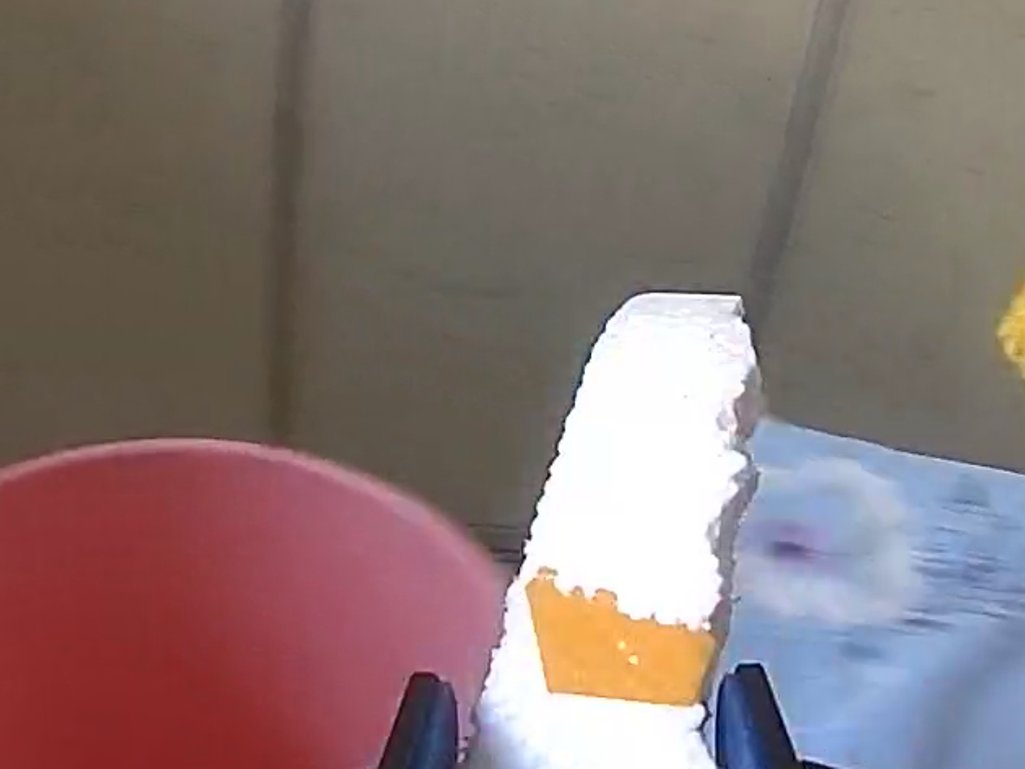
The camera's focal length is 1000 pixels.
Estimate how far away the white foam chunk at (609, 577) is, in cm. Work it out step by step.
Physical size ~ 3.1 cm
Edge pixels: (517, 569), (732, 589)
Size in pixels = sqrt((732 - 517)**2 + (589 - 569)**2) = 216 px
Distance from the camera = focal length * physical size / size in pixels = 1000 * 3.1 / 216 = 14.4 cm
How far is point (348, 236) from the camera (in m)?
0.77
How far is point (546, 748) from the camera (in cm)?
12.6
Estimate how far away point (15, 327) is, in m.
0.77
